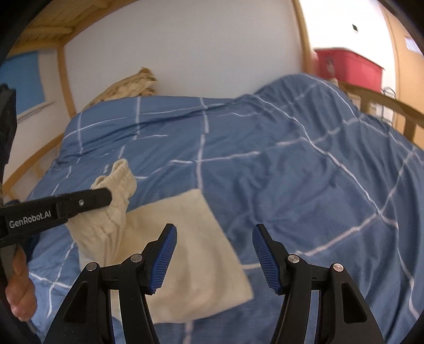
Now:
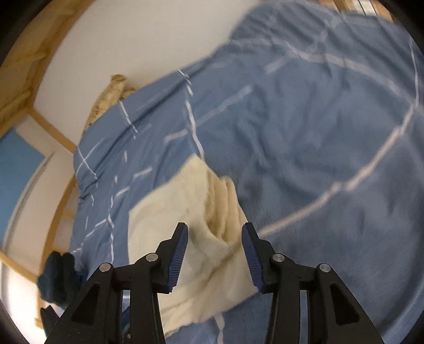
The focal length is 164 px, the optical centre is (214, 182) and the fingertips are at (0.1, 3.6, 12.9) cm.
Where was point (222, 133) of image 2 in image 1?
[224, 180]
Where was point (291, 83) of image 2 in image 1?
[292, 164]
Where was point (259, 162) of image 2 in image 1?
[249, 218]
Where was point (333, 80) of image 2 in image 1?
[325, 175]
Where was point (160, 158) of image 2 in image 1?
[160, 175]
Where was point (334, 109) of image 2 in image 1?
[316, 198]
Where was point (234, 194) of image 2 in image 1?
[224, 233]
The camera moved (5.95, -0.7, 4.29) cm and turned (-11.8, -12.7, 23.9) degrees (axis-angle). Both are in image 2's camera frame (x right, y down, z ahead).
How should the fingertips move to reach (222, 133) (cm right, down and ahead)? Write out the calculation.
Match in image 1: (224, 180)
Lens distortion: small
Without the rotation = (224, 180) rotated by (11.8, 12.7, -23.9) degrees = (252, 134)
Disparity in x = 252 - 222 = 30 px
Pixels from centre = 252 - 214 = 38 px
Depth = (focal length * move right - pixels from centre * move ahead) / disparity = (164 * 5.95 - 38 * 4.29) / 30 = (975.8 - 163.02) / 30 = 812.78 / 30 = 27.1 cm
Right of the camera ~ 1.4 cm
Down from the camera ~ -8.3 cm
From the fingertips = (right, down, depth) - fingertips = (1.4, -8.3, 27.1) - (0.1, 3.6, 12.9) = (1.3, -11.9, 14.2) cm
Between the fingers? no
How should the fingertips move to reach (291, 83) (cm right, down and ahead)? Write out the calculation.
Match in image 1: (292, 164)
Lens distortion: too large to triangulate
Depth ~ 21.6 cm
Right of the camera ~ 12.8 cm
Down from the camera ~ -16.6 cm
From the fingertips = (right, down, depth) - fingertips = (12.8, -16.6, 21.6) - (0.1, 3.6, 12.9) = (12.7, -20.2, 8.7) cm
Between the fingers? no
